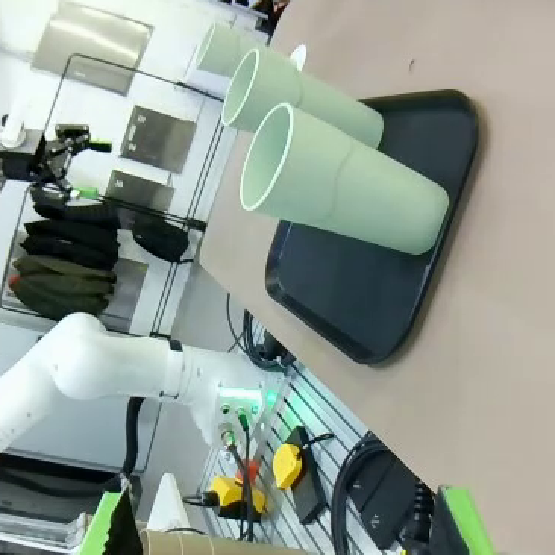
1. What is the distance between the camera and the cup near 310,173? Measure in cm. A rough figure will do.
Somewhere near 37 centimeters.
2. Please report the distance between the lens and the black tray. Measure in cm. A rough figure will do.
About 55 centimeters.
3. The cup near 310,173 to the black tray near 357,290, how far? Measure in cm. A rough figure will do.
Around 20 centimeters.
